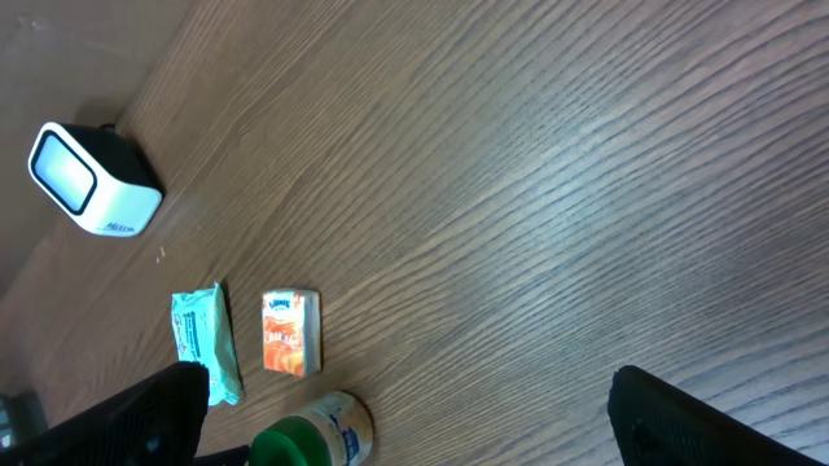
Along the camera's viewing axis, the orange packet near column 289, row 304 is 38.1cm out.
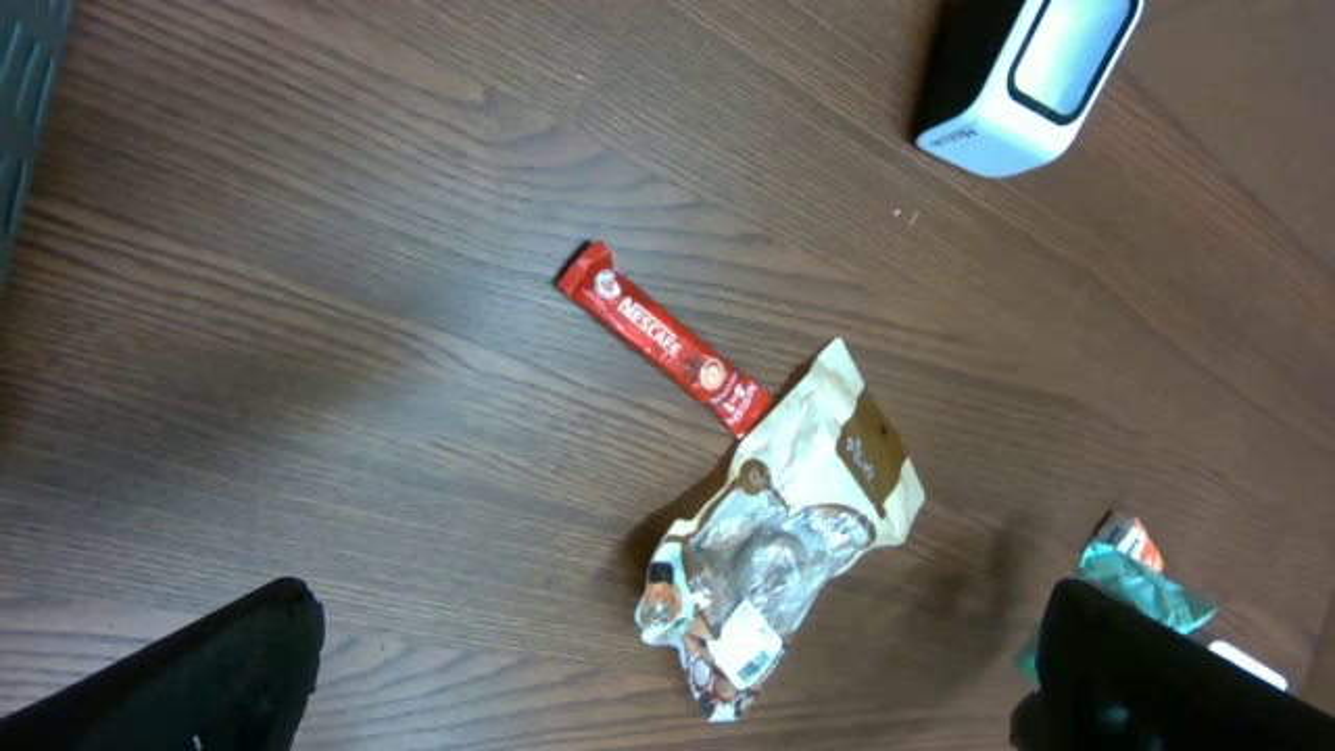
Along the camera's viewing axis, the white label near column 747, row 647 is 41.7cm out.
